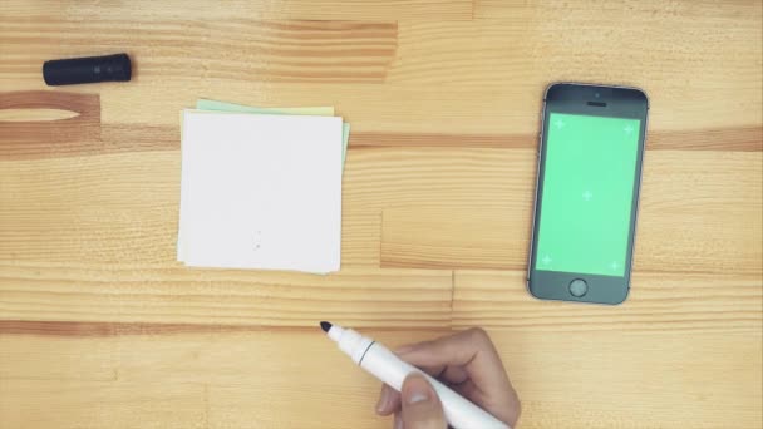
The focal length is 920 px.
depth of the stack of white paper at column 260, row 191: 21.1 in.
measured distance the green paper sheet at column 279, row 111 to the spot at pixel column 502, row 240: 5.9 in.
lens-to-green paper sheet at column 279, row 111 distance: 21.0 in.
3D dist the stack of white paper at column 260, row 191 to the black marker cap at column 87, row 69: 4.7 in.
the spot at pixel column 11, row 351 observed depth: 21.6 in.
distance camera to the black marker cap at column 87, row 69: 20.6 in.
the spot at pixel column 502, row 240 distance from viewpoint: 21.3 in.
